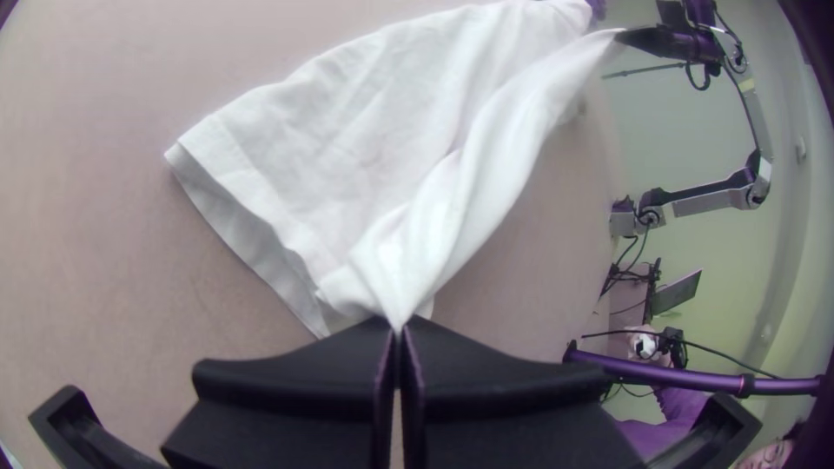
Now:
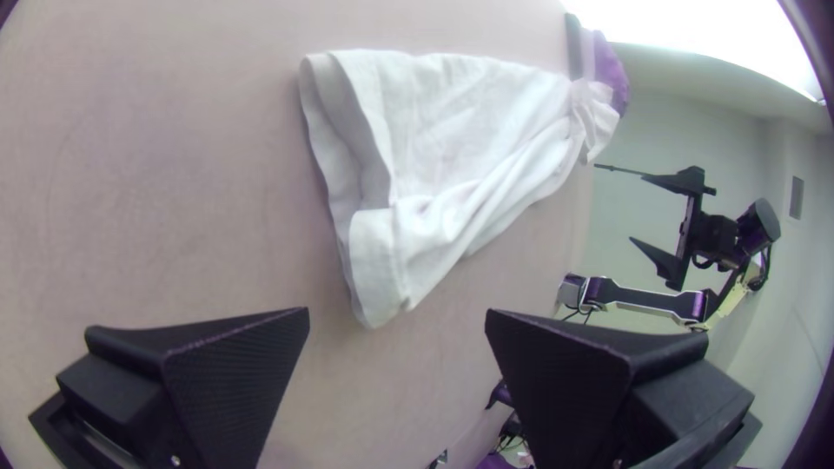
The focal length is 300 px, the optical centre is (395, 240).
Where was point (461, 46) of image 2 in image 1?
[350, 30]
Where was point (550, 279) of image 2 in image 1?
[595, 217]
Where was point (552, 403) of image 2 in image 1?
on the gripper
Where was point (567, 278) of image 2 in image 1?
[615, 207]
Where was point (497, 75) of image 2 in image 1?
[408, 37]
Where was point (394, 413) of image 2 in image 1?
hidden
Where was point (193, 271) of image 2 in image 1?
[166, 363]
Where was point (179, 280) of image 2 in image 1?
[160, 373]
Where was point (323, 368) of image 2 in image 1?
hidden
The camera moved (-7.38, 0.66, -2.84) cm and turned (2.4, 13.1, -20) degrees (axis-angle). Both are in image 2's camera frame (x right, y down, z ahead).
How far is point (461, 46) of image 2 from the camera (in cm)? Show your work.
Same point in image 1: (350, 30)
Lens distortion: too large to triangulate
Estimated depth ~ 20.5 cm
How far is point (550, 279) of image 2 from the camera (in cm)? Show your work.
Same point in image 1: (595, 217)
Lens distortion: too large to triangulate
Estimated depth ~ 54.6 cm
